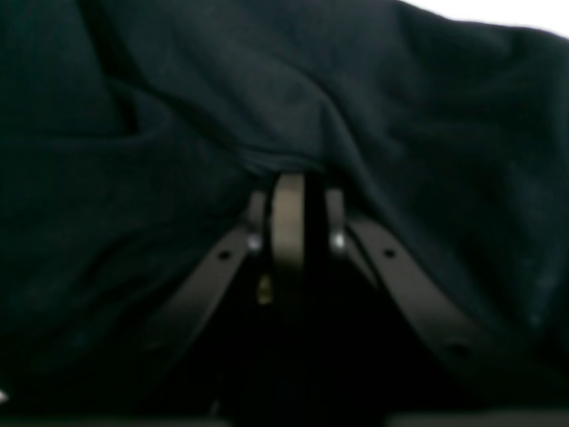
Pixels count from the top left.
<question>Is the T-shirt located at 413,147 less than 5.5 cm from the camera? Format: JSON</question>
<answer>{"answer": false}</answer>
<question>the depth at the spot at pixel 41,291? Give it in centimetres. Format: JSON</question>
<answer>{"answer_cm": 11.8}</answer>
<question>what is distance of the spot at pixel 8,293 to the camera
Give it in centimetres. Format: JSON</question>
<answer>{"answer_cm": 11.8}</answer>
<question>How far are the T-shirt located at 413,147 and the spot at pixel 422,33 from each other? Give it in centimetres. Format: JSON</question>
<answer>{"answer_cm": 3.9}</answer>
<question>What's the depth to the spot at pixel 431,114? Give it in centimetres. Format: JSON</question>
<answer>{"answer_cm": 11.8}</answer>
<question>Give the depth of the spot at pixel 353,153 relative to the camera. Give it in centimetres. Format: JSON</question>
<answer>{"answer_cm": 11.3}</answer>
